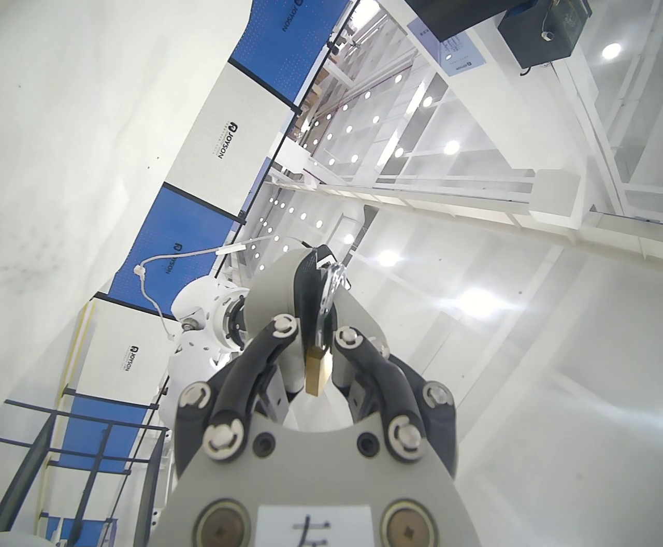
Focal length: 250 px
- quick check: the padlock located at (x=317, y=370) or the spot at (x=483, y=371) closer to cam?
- The padlock located at (x=317, y=370) sits closer.
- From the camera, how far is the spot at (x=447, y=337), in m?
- It's roughly 4.826 meters from the lens.
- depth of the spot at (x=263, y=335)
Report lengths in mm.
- 88 millimeters from the camera.
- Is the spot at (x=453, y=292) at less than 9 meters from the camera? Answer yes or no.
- yes
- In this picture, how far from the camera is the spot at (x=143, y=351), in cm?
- Its depth is about 339.0 centimeters.
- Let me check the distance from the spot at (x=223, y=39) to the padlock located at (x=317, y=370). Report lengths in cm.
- Straight line: 51.2 centimeters.
